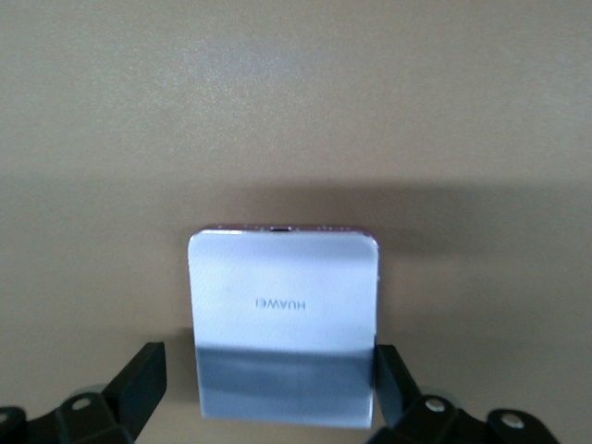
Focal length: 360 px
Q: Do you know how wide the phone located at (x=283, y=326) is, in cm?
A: 7.1 cm
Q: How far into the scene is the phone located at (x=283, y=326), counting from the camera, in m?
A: 0.139 m
